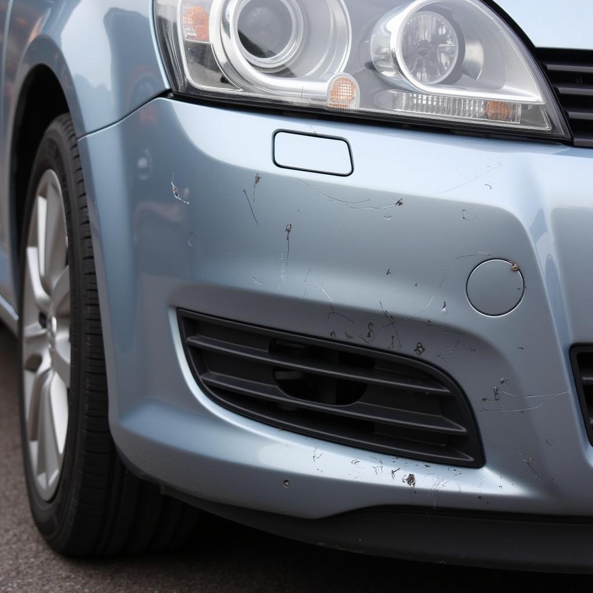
Input: How far is the chrome ring inside headlight at 429,47 from me, looking through this camera?
Output: About 1.77 m from the camera.
Input: What depth would a depth sensor at the camera report for the tire?
Output: Somewhere near 2.01 m.
Input: Please tell me the depth of the black tire sidewall as seen from the camera.
Output: Roughly 2.10 m.
Input: Depth to the black plastic grille insert at 332,390, please.
Output: It's roughly 1.78 m from the lens.
Input: Distance of pixel 494,73 from the lens?
Output: 1.77 m.
